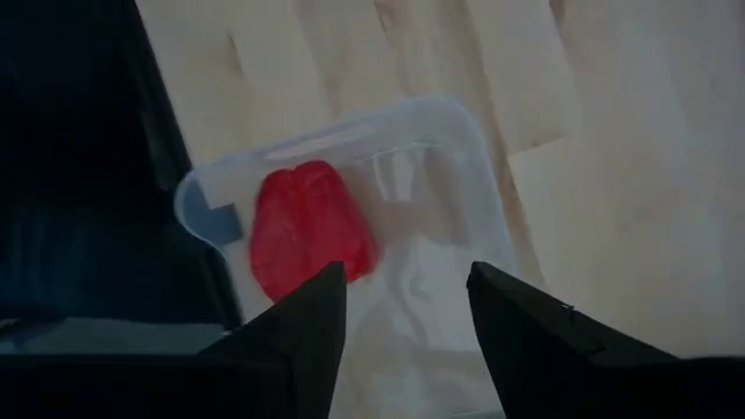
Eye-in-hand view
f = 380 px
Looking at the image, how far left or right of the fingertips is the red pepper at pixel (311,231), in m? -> 0.041 to the left
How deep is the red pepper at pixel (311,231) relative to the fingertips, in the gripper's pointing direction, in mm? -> 71
